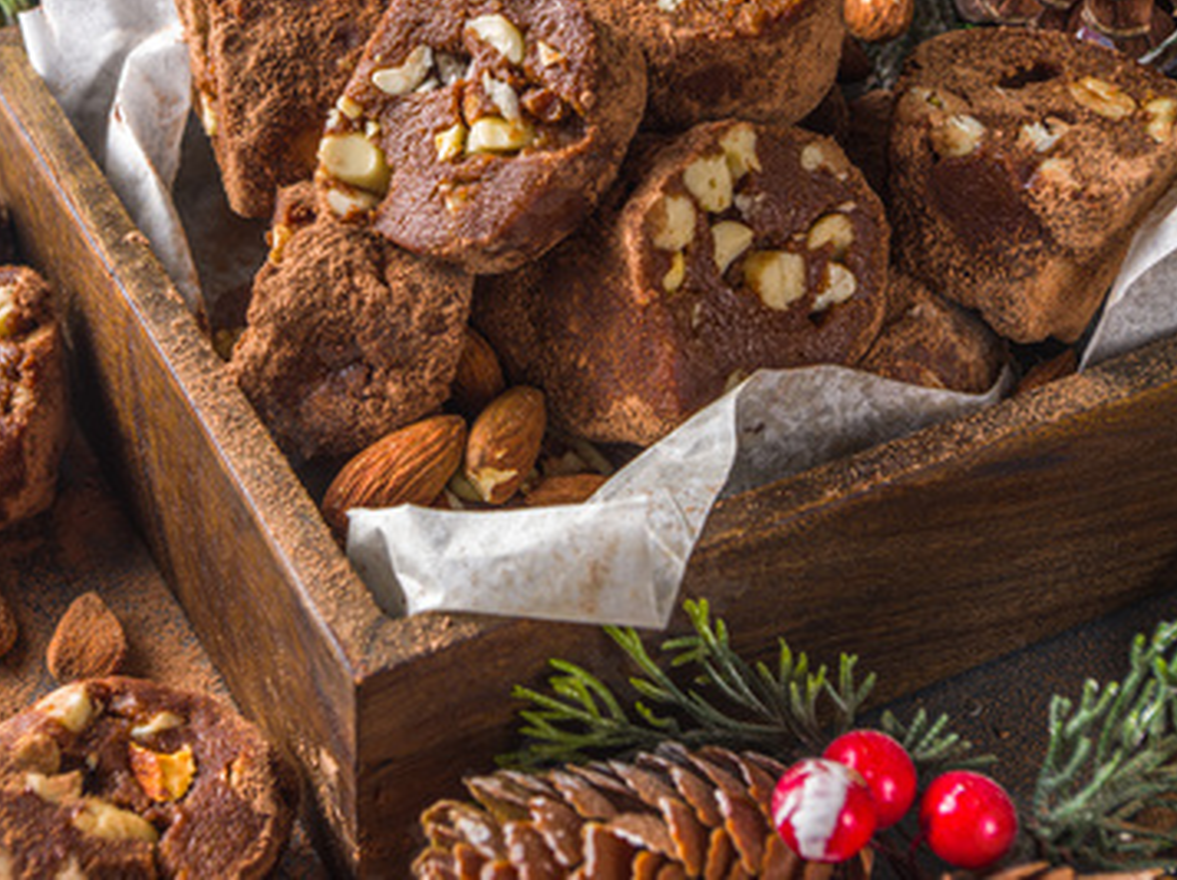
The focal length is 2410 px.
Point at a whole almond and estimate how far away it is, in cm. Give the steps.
Position in the image: (397, 469)
Endpoints: (321, 512), (466, 430)
Apparent span = √((466 - 321)² + (512 - 430)²) = 167 px
True span ≈ 2.2 cm
Distance from the camera = focal length · true span / apparent span = 2410 · 2.2 / 167 = 31.7 cm
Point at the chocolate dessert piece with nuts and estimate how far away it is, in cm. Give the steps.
Position in the image: (697, 281)
Endpoints: (509, 370), (875, 196)
Apparent span = √((875 - 509)² + (370 - 196)²) = 405 px
True span ≈ 5.3 cm
Distance from the camera = focal length · true span / apparent span = 2410 · 5.3 / 405 = 31.5 cm
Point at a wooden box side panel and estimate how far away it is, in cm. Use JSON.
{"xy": [179, 440], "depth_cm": 32.7}
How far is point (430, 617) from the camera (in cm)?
29.1
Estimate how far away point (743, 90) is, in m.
0.320
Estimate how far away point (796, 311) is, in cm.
31.9
